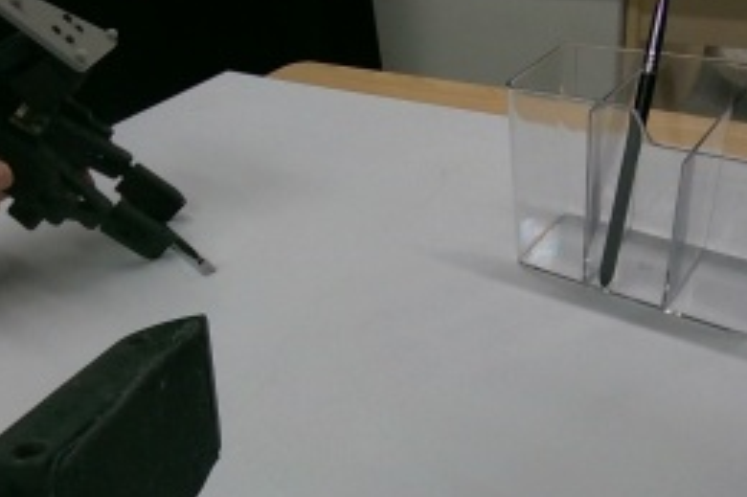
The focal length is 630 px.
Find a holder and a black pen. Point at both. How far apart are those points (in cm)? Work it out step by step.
Holder: pixel (742, 119), depth: about 28.3 cm
Black pen: pixel (645, 87), depth: about 28.7 cm
Gap across the image: about 4.6 cm
Depth gap = 28.7 - 28.3 = 0.4 cm
Distance = sqrt(gap across the image^2 + depth gap^2) = sqrt(4.6^2 + 0.4^2) = 4.6 cm
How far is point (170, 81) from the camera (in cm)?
145.9
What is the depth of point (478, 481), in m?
0.242
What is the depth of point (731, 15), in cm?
130.5
